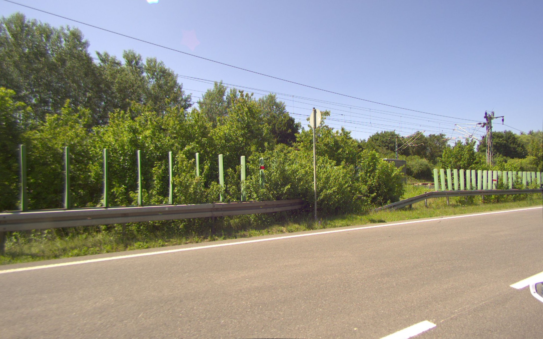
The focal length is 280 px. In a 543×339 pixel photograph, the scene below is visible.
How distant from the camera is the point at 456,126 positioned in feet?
124

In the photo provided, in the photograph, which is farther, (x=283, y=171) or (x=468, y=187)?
(x=468, y=187)

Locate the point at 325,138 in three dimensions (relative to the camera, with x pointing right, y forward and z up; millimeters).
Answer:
(2577, 13691, 1542)

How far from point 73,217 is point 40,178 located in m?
5.07

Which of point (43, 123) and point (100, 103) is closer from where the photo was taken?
point (43, 123)

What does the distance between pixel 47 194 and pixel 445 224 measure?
11051 millimetres

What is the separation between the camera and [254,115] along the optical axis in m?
11.2

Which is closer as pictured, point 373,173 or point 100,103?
point 373,173

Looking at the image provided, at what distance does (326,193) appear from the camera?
29.3 ft

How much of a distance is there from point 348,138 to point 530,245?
405 inches

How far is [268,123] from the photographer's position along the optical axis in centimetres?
1088

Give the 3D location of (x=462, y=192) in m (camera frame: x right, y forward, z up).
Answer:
(11.15, 16.44, -1.18)

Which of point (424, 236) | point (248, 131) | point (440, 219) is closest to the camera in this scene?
point (424, 236)

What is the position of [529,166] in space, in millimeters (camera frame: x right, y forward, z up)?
(23979, 26139, 416)

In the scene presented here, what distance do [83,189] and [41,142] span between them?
184cm

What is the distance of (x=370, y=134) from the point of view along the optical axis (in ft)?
214

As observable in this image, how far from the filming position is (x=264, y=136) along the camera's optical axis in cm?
1049

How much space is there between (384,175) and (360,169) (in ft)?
3.96

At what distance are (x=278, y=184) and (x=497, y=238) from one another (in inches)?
215

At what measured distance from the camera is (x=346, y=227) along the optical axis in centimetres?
741

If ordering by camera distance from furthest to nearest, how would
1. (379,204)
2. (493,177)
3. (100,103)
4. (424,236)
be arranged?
(100,103)
(493,177)
(379,204)
(424,236)

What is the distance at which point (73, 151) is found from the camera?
7.88m

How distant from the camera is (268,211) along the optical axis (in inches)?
319
